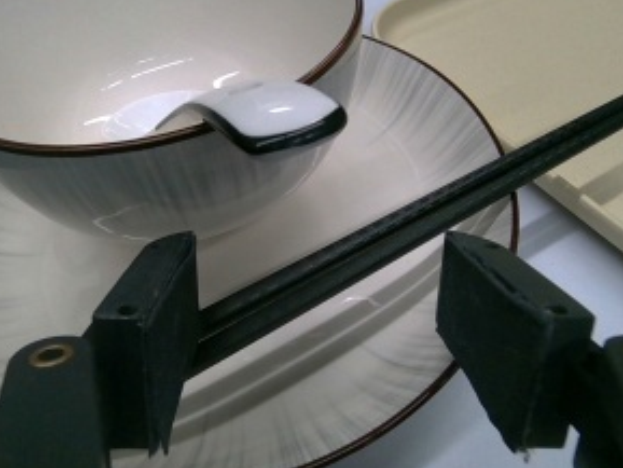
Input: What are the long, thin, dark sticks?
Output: A pair of chopsticks
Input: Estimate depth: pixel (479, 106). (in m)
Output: approximately 0.203 m
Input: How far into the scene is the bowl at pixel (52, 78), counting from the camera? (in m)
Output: approximately 0.144 m
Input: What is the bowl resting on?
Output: Plate
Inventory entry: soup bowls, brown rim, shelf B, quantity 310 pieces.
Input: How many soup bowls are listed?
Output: The entry lists 310 pieces.
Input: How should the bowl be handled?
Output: Grip it gently and keep it level, as it could chip or break if knocked.
